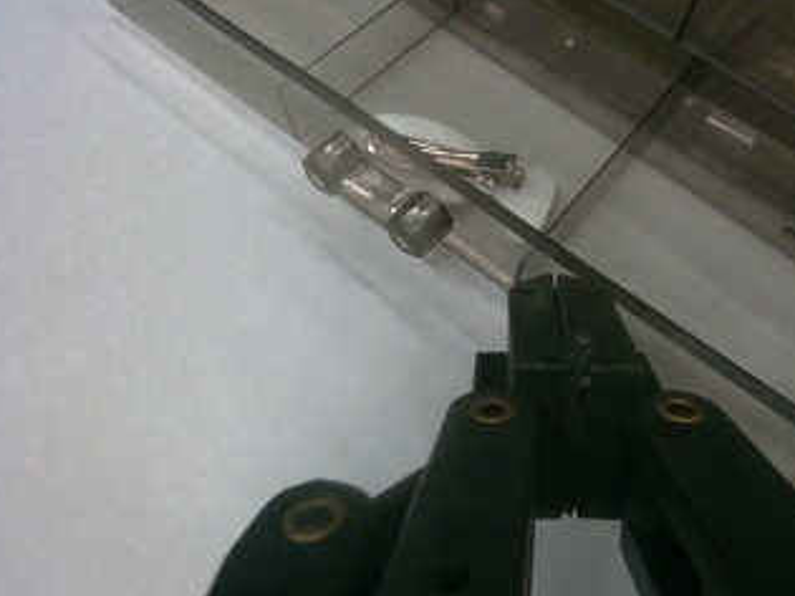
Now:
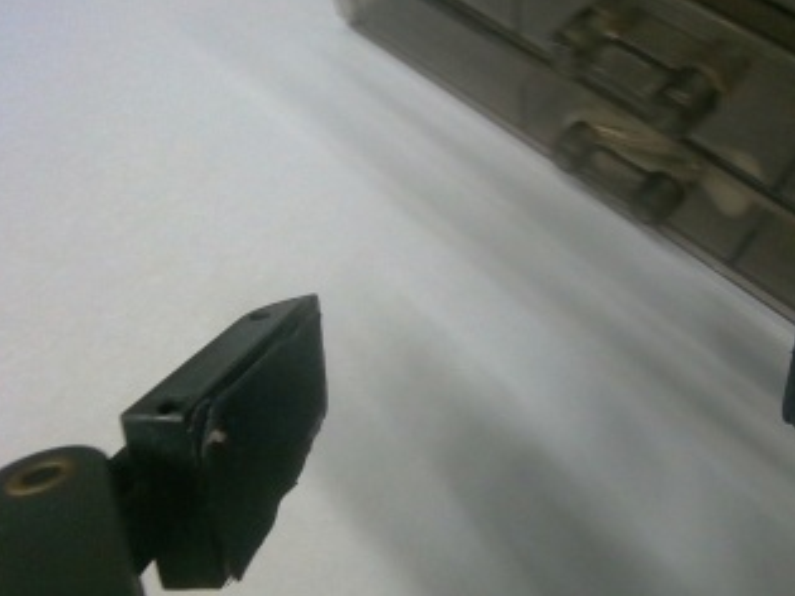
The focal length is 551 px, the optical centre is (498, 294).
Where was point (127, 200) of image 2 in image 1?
[10, 63]
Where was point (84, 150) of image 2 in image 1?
out of view
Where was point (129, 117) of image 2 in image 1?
out of view
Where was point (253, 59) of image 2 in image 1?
out of view
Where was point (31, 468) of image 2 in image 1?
on the gripper
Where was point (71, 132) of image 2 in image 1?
out of view
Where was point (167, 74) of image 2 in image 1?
out of view
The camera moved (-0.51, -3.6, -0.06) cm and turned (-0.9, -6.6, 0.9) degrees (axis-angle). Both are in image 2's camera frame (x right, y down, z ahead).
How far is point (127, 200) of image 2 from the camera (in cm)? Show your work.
Same point in image 1: (10, 63)
Lens distortion: small
Corrected for the turn = (10, 63) rotated by (0.9, 6.6, -0.9) degrees = (107, 80)
Disparity in y = 80 − 200 = -120 px
Pixels from centre = 80 − 294 = -214 px
Depth = (focal length × move down − pixels from centre × move ahead) / disparity = (551 × (-3.6) − (-214) × (-0.06)) / (-120) = (-1983.6 − 12.84) / (-120) = -1996.44 / (-120) = 16.6 cm
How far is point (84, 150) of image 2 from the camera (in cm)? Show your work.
Same point in image 1: out of view, so can't triangulate
Estimated depth ≈ 17.5 cm
